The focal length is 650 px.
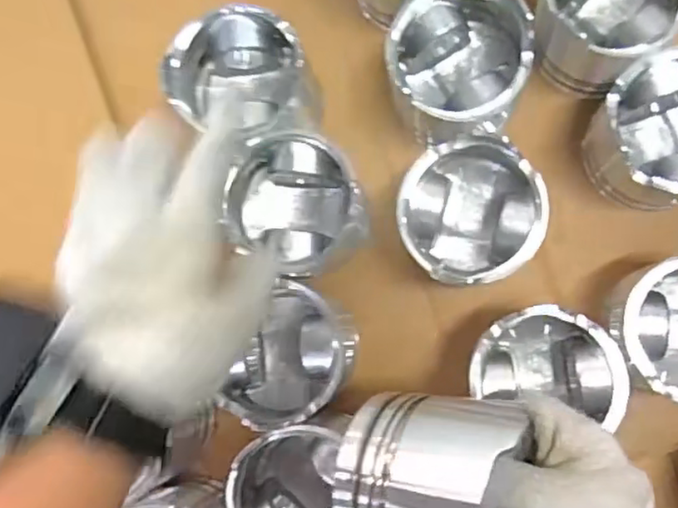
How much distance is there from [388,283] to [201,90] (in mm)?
197

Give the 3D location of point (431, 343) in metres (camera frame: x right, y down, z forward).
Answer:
(0.070, 0.067, 0.474)

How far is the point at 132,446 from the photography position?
28.4cm

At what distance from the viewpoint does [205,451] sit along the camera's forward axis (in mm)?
473

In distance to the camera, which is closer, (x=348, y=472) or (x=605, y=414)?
(x=348, y=472)

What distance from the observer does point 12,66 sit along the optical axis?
66.3 centimetres

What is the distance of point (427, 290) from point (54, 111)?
45.0 centimetres

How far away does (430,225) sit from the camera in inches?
16.34

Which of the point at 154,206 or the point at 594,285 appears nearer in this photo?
the point at 154,206

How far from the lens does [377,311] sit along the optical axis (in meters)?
0.483

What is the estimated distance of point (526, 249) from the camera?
396 millimetres

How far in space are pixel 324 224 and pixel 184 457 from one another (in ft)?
0.622

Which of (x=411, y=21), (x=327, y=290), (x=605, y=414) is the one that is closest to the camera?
(x=605, y=414)

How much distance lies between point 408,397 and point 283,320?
0.154 m

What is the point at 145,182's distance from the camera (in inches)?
13.41

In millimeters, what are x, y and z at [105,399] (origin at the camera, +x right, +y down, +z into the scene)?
(-99, 63, 283)

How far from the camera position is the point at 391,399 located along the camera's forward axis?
1.099 ft

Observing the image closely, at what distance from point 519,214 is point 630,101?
110 mm

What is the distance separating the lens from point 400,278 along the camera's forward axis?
48.4cm

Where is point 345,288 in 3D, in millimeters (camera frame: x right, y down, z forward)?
(7, 27, 486)

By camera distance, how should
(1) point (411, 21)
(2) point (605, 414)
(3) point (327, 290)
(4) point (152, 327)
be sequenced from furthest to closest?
(3) point (327, 290) > (1) point (411, 21) > (2) point (605, 414) > (4) point (152, 327)

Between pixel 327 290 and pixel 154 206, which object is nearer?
pixel 154 206

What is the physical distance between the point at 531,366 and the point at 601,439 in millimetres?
113
